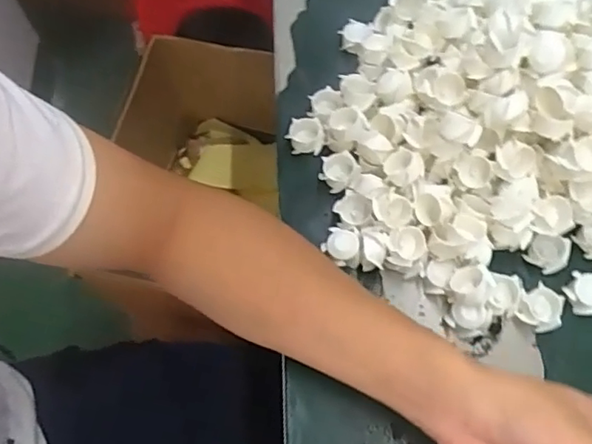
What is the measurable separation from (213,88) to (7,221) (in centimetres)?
78.3

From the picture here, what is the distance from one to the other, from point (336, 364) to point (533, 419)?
4.76 inches

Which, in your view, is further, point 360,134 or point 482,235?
point 360,134

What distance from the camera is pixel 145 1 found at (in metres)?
1.100

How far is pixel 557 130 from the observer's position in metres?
0.388

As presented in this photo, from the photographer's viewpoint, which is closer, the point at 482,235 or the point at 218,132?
the point at 482,235

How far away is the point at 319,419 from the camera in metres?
0.389

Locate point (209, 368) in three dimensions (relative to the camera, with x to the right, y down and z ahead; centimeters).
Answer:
(-9.2, 15.7, 61.3)

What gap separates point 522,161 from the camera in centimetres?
40.3

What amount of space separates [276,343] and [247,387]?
0.254m

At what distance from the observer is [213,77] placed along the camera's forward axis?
1.020 metres

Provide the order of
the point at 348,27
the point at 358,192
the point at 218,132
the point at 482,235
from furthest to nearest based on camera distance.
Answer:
the point at 218,132 > the point at 348,27 > the point at 358,192 > the point at 482,235

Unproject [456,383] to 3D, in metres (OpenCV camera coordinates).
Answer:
(0.090, 0.090, 0.310)

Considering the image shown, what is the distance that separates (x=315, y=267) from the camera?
1.242 ft

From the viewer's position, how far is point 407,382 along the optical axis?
0.328 m

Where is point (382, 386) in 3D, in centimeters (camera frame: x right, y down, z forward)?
(5.3, 10.1, 34.0)

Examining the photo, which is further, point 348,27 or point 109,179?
point 348,27

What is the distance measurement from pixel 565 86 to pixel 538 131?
3.8 centimetres

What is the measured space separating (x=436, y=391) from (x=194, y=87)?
2.843 feet

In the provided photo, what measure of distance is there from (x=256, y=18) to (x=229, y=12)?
0.051 meters

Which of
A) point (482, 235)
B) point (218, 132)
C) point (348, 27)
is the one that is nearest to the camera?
point (482, 235)

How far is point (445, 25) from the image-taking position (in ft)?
1.454

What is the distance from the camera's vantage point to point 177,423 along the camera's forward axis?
58.5 centimetres
